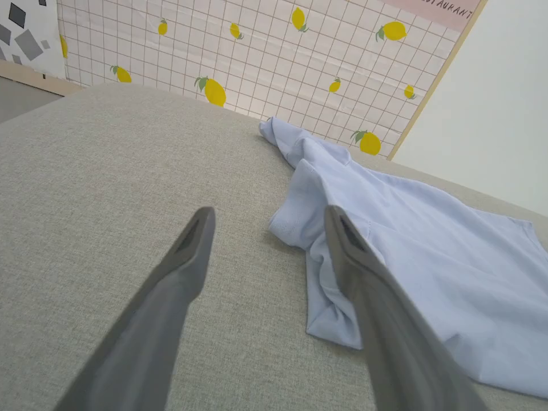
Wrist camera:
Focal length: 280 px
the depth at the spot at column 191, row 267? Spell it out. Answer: three inches
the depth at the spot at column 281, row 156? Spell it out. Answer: sixteen inches
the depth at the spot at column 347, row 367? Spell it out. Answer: eight inches
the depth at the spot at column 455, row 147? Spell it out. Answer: forty-seven inches
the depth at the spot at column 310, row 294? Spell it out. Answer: nine inches
